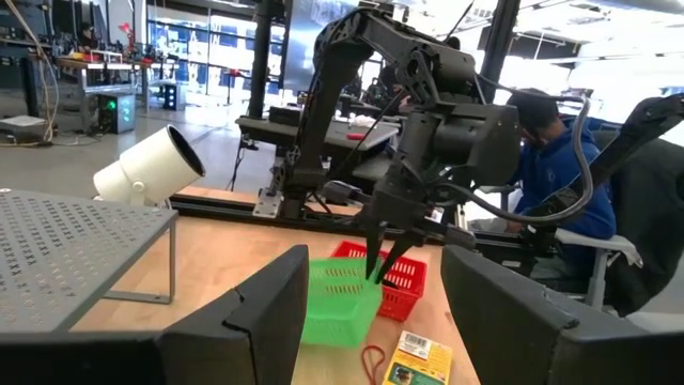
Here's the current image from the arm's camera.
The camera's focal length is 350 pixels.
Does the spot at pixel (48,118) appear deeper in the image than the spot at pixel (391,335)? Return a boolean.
True
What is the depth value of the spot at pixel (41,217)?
0.36 m
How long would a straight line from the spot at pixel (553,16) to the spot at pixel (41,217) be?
5.23 m
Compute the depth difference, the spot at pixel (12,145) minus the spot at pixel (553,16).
-0.92 m
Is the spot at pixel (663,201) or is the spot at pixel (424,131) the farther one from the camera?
The spot at pixel (663,201)
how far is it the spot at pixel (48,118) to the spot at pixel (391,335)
4.41 m
